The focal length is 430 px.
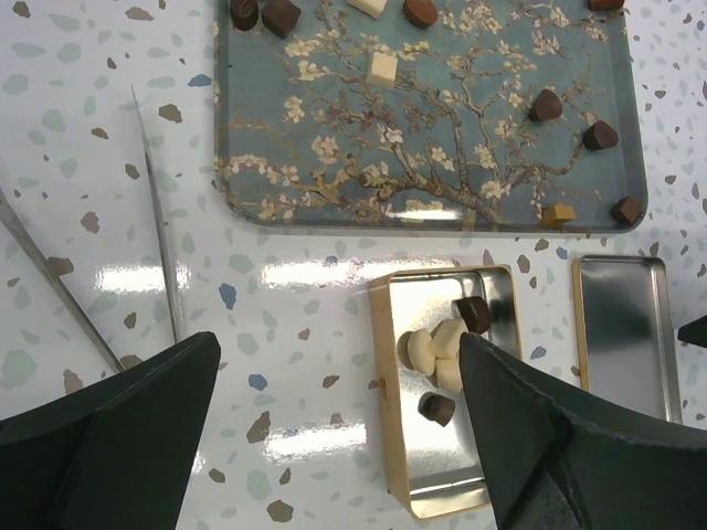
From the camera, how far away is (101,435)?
0.08m

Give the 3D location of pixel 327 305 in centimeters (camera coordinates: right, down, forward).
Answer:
(-2.8, 3.2, 37.0)

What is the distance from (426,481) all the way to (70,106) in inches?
16.71

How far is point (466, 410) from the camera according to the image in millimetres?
391

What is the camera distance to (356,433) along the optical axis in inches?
14.27

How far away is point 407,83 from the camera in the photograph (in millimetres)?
411

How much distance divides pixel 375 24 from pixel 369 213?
0.19 m

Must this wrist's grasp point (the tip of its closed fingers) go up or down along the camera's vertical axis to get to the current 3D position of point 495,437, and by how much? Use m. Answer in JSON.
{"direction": "down", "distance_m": 0.019}

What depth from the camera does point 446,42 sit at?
430mm

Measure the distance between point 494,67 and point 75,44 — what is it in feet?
1.25

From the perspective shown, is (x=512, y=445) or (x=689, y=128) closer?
(x=512, y=445)

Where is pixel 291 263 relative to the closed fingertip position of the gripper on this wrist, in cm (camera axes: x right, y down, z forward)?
(-5.1, -2.9, 21.7)

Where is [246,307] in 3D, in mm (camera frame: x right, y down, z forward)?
(-93, 32, 351)

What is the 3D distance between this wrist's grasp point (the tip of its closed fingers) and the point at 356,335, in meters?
0.23

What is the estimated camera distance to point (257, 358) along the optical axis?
1.142ft

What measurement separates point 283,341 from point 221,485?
118mm

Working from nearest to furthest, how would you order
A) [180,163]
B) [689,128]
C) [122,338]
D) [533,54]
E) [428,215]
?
[122,338]
[180,163]
[428,215]
[533,54]
[689,128]

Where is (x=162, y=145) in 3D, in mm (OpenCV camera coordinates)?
(-161, -100, 348)

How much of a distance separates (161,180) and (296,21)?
0.18 metres

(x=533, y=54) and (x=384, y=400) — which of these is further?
(x=533, y=54)

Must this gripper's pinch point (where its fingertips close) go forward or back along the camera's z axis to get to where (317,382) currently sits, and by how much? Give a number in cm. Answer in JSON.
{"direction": "forward", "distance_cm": 21.1}

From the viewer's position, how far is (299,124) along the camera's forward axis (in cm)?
37.7

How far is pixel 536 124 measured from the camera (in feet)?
1.47

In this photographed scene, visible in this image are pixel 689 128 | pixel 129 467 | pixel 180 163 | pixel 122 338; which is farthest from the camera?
pixel 689 128

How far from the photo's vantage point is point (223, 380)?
33.9cm

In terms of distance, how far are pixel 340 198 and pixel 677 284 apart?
1.320 ft

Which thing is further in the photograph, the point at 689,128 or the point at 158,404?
the point at 689,128
